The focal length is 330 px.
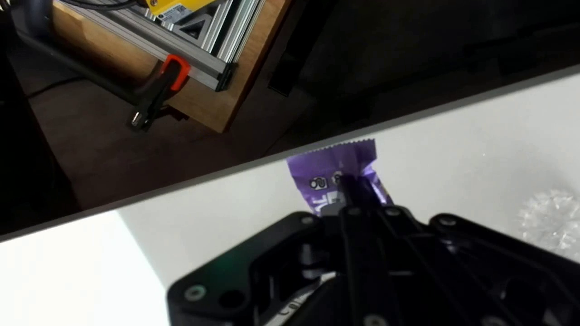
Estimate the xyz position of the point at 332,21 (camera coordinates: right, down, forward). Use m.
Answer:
(0.136, -0.487, 1.130)

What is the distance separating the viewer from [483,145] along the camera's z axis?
0.286 meters

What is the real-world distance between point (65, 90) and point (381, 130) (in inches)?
57.76

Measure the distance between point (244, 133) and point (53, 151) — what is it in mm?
862

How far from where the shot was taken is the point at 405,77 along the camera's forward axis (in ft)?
3.723

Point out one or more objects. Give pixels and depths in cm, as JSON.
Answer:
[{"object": "crinkled purple packet", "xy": [328, 167], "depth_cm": 16.7}]

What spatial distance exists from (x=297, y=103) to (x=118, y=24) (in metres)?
0.813

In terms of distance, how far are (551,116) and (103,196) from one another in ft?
5.233

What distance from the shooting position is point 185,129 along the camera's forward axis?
4.311 feet

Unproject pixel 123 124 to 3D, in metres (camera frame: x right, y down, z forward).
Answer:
(-0.686, -0.160, 1.348)

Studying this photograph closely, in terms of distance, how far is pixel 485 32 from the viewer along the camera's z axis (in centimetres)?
106.2

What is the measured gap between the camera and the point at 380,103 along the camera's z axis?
1174 millimetres

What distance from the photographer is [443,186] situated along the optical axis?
301 mm

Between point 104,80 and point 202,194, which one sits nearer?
point 202,194

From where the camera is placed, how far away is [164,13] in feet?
1.406

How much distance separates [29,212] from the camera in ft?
4.297

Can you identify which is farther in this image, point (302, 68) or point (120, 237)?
point (302, 68)
